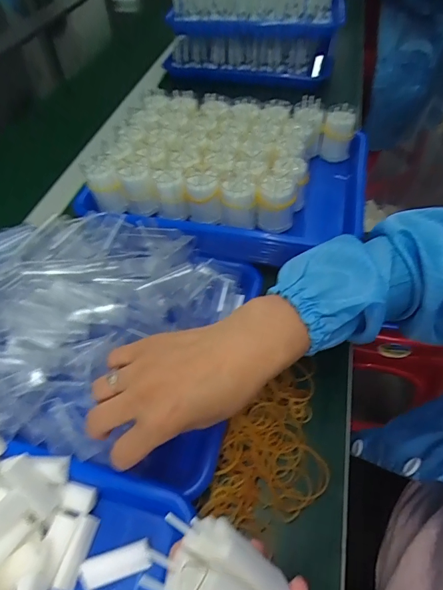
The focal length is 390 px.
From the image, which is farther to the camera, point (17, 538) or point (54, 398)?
point (54, 398)

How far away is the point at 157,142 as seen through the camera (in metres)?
0.460

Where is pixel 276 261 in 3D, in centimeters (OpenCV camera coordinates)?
(6.0, -3.7, 41.9)

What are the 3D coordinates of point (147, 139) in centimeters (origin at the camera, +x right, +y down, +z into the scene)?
(-8.9, -18.8, 46.5)

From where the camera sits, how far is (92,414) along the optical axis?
0.270 metres

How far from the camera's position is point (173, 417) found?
250 mm

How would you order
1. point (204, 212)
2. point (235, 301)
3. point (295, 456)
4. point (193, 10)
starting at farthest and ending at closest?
1. point (193, 10)
2. point (204, 212)
3. point (235, 301)
4. point (295, 456)

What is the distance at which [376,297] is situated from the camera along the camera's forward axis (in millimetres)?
256

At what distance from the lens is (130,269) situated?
36.2cm

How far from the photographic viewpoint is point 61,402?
1.102 ft

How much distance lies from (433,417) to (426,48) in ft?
3.624

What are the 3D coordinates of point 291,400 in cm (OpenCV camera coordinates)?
(6.3, 9.4, 34.4)

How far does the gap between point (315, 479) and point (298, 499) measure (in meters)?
0.021

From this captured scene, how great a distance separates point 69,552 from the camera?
26.9 cm

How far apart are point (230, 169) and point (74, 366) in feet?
0.842

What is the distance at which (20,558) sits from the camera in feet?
0.823

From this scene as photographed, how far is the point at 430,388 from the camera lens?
0.781 m

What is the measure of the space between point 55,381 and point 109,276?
0.103 metres

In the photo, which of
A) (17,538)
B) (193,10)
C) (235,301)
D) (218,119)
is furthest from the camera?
(193,10)

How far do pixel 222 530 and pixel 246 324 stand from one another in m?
0.122

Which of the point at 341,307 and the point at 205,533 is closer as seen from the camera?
the point at 205,533

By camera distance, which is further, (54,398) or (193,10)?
(193,10)

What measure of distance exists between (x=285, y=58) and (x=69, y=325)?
27.68 inches
